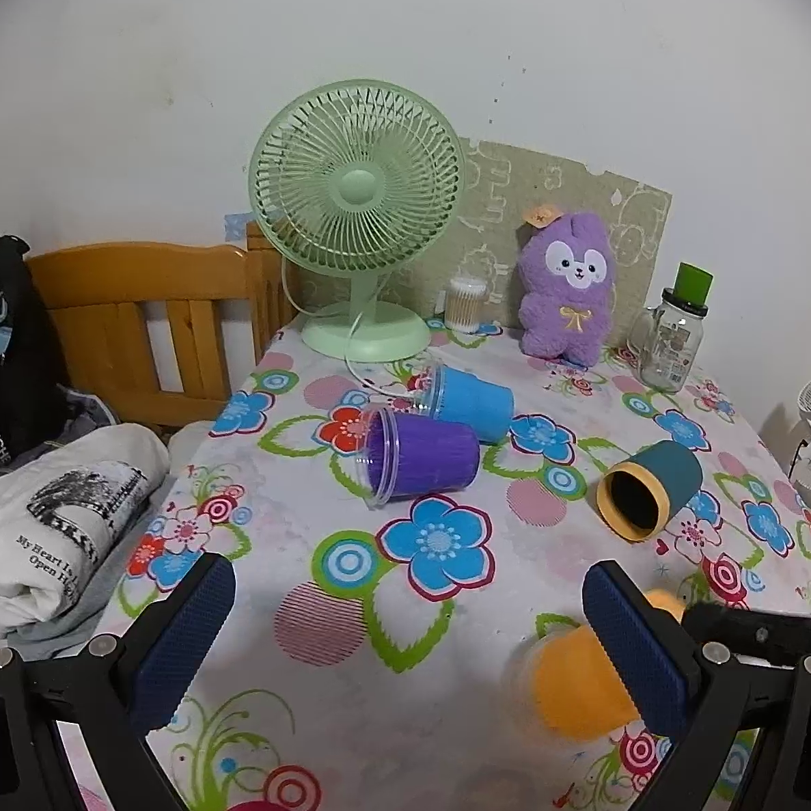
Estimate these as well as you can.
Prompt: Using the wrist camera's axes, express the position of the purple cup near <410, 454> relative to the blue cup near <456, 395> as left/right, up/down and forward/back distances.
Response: Left 39 millimeters, then down 46 millimeters, then back 58 millimeters.

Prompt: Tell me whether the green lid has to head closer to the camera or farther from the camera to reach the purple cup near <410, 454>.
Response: Closer.

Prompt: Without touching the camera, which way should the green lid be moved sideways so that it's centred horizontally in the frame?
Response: Left.

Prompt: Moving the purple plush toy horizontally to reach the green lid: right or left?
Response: Right.

